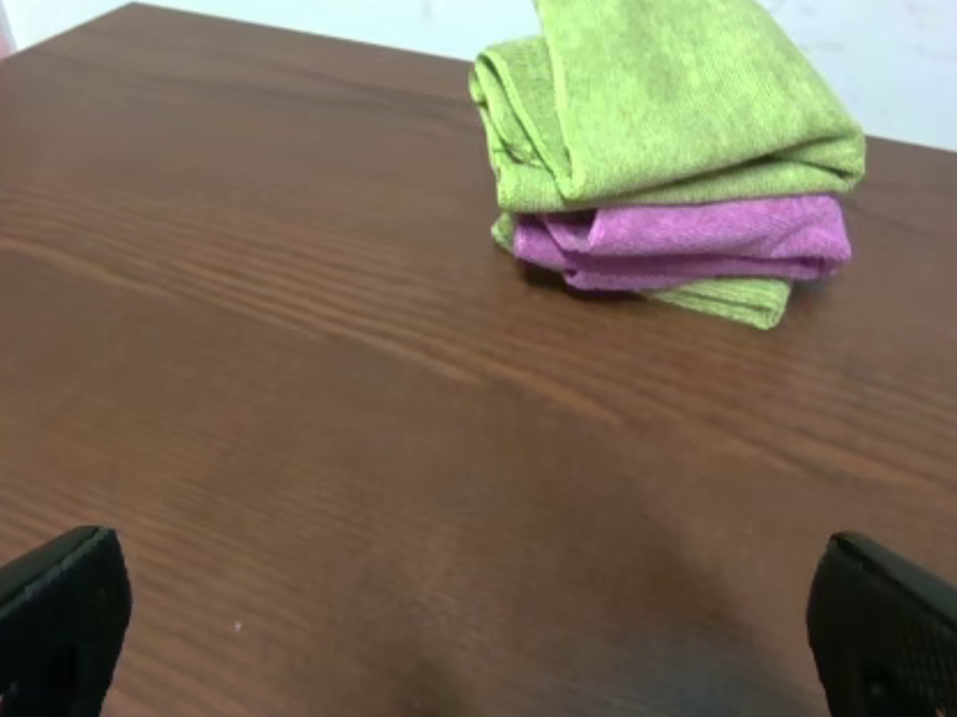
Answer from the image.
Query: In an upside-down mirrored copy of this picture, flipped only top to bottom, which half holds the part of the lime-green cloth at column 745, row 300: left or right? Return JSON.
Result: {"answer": "right"}
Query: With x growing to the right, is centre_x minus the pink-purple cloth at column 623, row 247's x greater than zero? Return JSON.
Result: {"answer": "no"}
